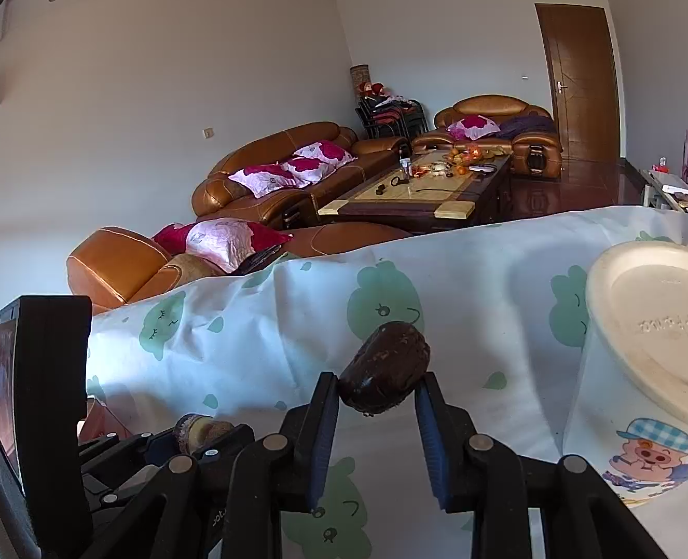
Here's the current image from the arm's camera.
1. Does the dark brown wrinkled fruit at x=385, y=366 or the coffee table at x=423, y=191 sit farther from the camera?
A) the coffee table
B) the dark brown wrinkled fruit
A
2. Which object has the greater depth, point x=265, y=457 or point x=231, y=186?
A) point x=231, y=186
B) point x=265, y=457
A
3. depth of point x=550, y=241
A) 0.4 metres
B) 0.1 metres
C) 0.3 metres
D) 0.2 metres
D
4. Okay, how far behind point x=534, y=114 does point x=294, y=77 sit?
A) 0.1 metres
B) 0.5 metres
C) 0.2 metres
B
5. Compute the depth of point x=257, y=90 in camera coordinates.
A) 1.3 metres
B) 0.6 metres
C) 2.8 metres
C
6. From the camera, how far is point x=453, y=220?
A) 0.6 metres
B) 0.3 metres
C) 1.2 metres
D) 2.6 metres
C
